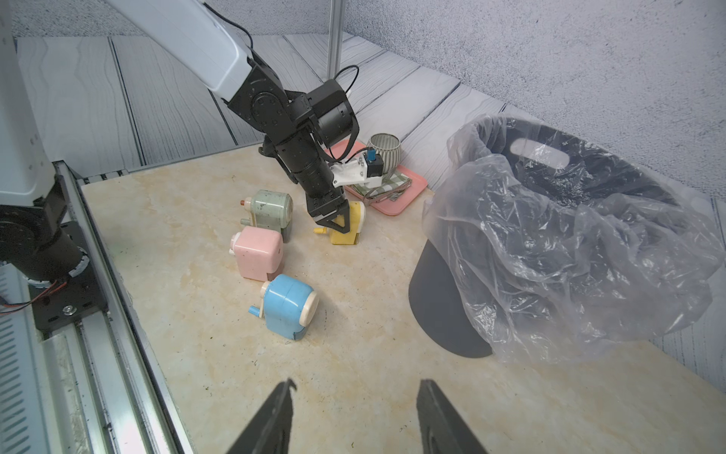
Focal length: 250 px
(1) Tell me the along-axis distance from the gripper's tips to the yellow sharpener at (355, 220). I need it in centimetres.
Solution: Around 39.1 centimetres forward.
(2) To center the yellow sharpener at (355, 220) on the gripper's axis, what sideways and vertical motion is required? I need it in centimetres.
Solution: Move 0.9 centimetres left and 9.7 centimetres down.
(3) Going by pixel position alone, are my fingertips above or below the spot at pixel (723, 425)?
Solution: In the frame, the fingertips are above the spot at pixel (723, 425).
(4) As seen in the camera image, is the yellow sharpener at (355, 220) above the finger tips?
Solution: Yes.
